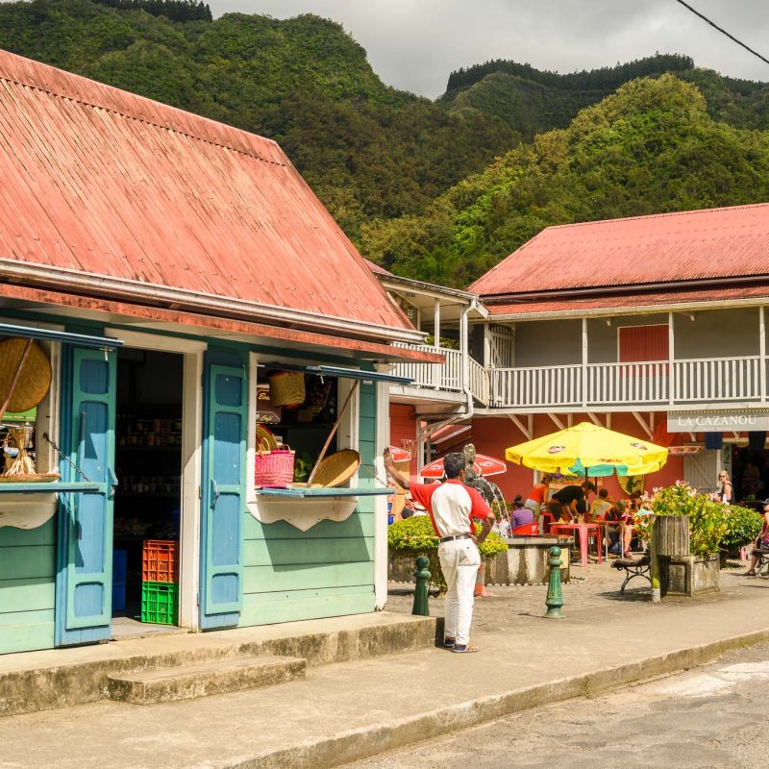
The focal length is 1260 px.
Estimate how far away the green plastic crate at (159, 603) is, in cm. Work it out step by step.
Endpoints: (160, 581), (160, 625)
Physical size ≈ 34.2 cm
Apparent size = 625 - 581 = 44 px
Distance from the camera = focal length * physical size / apparent size = 1260 * 34.2 / 44 = 979.4 cm
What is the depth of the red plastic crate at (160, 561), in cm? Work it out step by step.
Endpoints: (160, 539), (160, 582)
Physical size ≈ 34.5 cm
Apparent size = 582 - 539 = 43 px
Distance from the camera = focal length * physical size / apparent size = 1260 * 34.5 / 43 = 1010.9 cm
